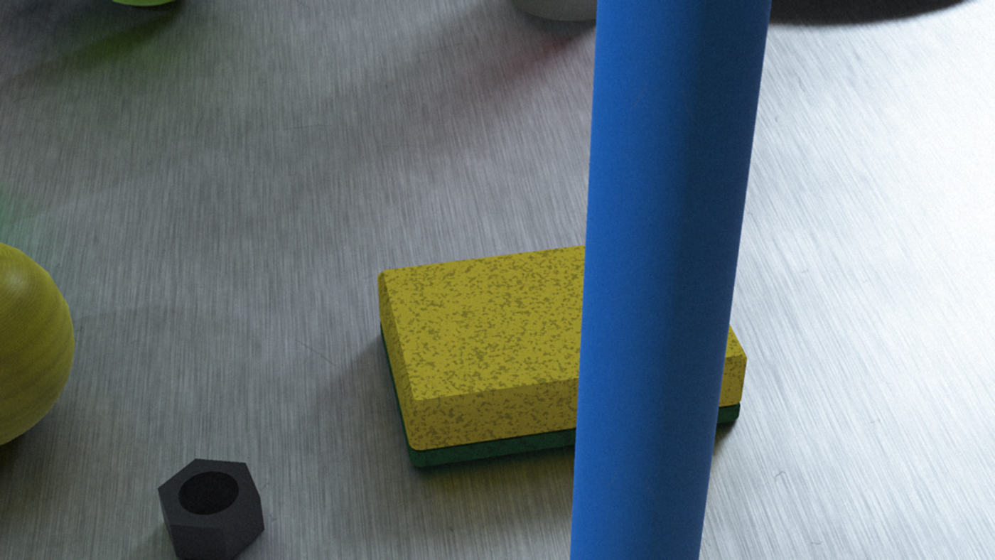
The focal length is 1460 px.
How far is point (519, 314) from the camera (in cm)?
45.4
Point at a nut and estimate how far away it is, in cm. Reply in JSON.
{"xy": [216, 527], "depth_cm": 40.0}
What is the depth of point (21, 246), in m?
0.525
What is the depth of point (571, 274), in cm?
47.0
